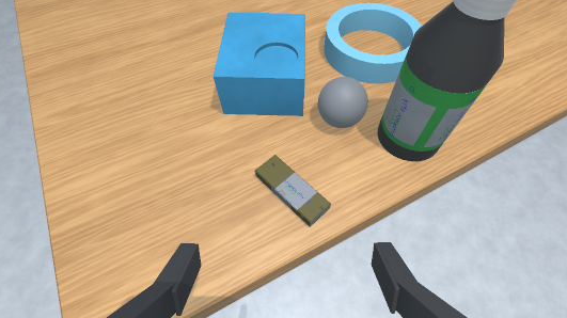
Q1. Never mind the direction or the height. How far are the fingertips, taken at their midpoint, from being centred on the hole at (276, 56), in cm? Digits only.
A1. 17.1

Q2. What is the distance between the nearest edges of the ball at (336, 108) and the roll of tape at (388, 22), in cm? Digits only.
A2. 3.5

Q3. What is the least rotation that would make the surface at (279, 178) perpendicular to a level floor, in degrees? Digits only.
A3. 90

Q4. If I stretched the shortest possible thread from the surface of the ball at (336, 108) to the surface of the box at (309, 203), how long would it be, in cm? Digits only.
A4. 5.2

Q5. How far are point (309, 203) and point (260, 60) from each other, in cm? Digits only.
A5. 13.0

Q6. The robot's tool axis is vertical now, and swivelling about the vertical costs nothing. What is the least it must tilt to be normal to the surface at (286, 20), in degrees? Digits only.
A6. 0

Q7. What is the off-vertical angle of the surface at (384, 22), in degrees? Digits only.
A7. 0

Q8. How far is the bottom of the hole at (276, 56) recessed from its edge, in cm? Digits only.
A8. 0.3

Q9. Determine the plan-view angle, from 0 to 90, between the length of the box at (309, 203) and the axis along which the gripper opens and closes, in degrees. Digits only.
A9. 46

